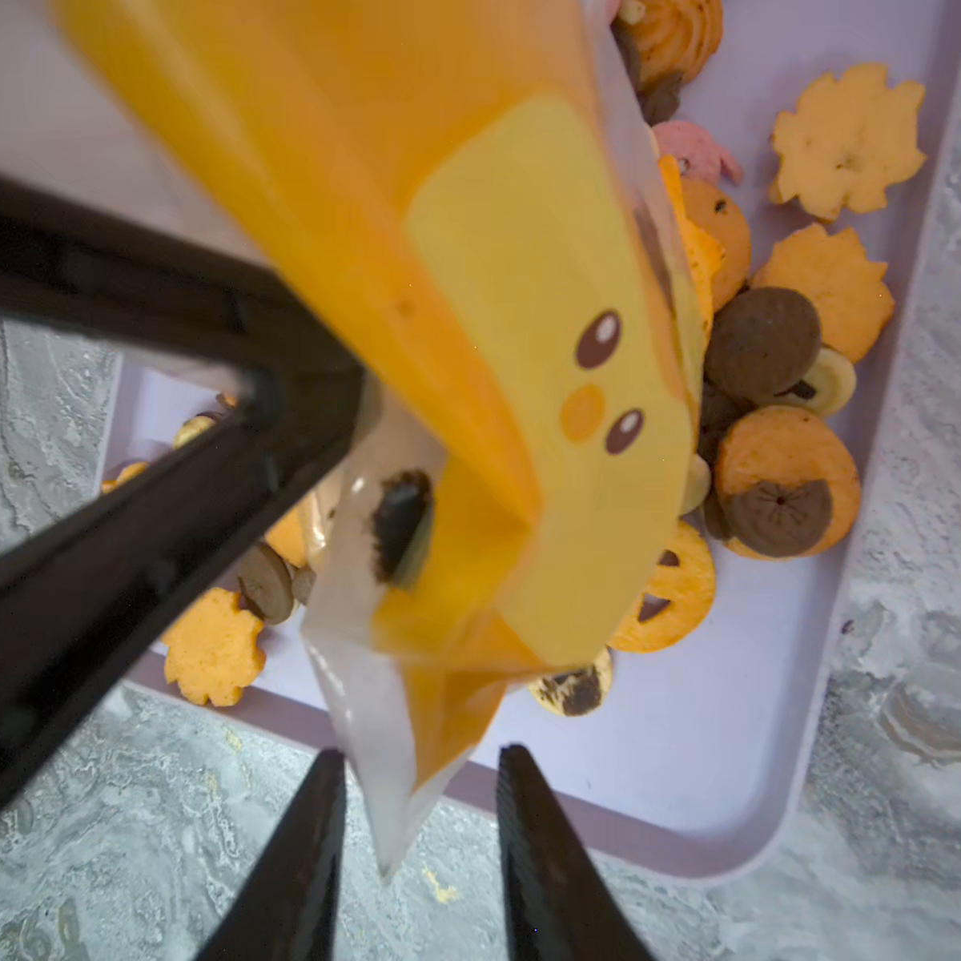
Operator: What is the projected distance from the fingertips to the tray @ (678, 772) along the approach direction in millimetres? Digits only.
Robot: 61
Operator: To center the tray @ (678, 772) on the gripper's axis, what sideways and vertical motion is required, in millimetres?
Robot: right: 90, then down: 82
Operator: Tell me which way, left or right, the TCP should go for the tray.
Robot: right
